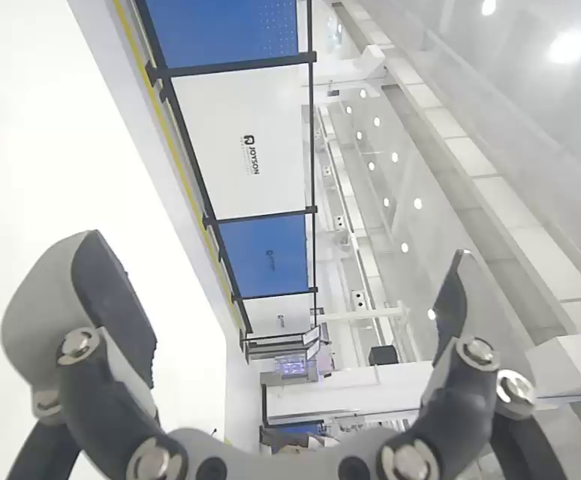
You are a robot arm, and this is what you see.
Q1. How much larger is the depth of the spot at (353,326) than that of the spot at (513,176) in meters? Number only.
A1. 1.04

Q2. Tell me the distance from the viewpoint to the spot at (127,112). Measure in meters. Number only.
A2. 1.89

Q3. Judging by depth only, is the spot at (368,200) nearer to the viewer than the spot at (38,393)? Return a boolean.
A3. false

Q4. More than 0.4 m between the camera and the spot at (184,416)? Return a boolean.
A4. true

